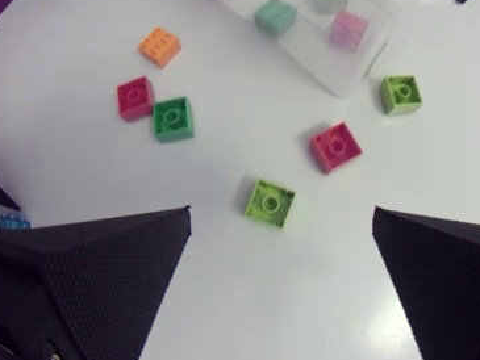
The true width of the lime brick is 3 cm.
Checking the lime brick against the container, the farther from the camera turns out to be the lime brick.
